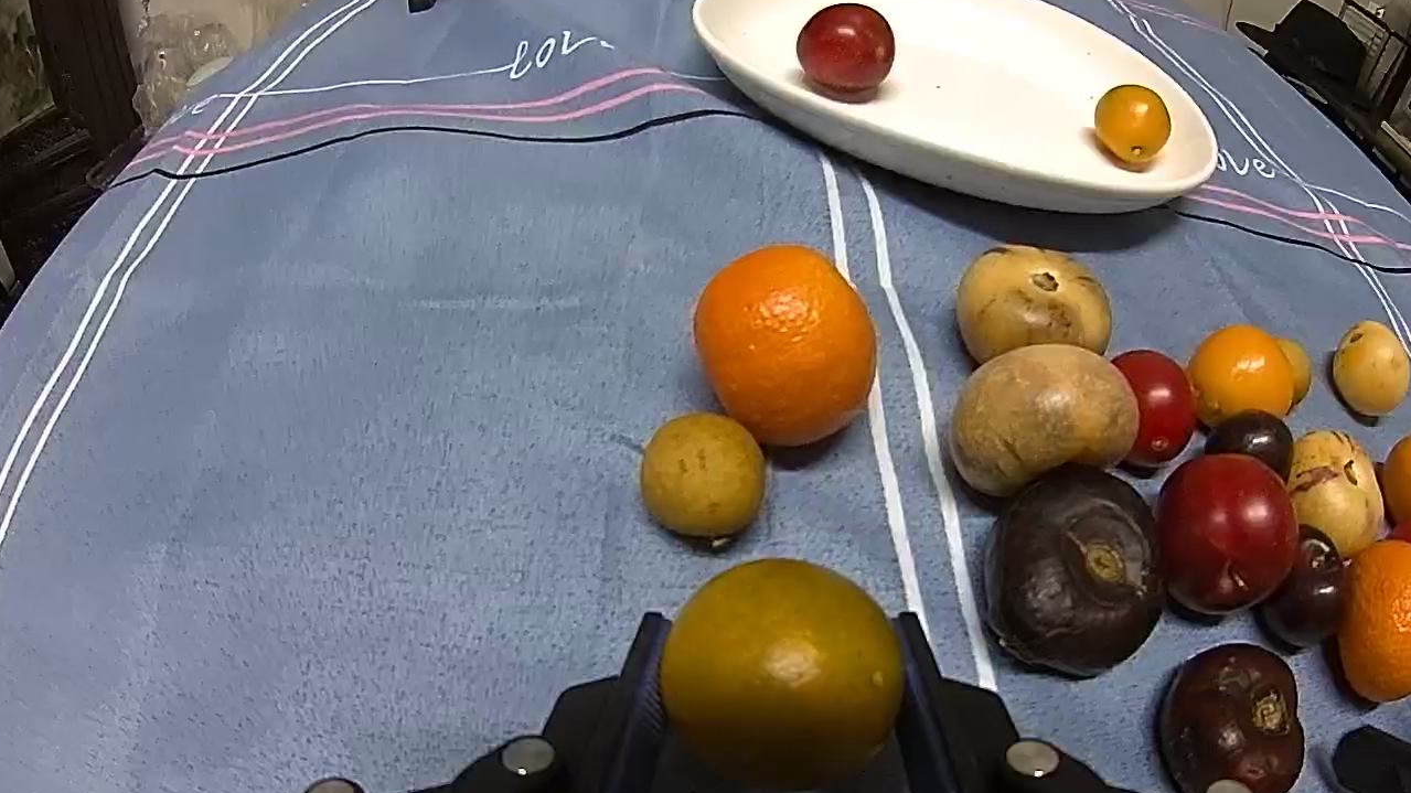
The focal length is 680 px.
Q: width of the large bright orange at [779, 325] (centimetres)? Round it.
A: 4cm.
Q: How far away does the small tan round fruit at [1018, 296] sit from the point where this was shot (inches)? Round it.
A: 7in.
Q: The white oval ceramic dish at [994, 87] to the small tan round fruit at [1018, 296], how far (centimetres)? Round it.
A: 20cm.
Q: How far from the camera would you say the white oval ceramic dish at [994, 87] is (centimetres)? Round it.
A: 29cm.
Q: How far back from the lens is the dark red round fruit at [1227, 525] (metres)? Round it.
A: 0.13m.
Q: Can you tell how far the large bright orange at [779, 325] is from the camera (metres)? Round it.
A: 0.14m.
